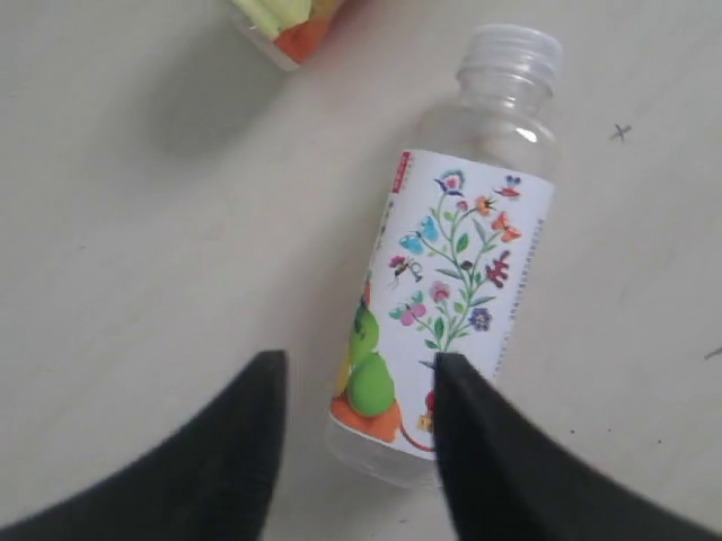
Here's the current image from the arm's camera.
I'd like the real length of the white floral label, please. (Unit: centimetres) Digits only.
Answer: 10.9
the white floral label, width
(Unit: centimetres) Digits only.
Answer: 5.7
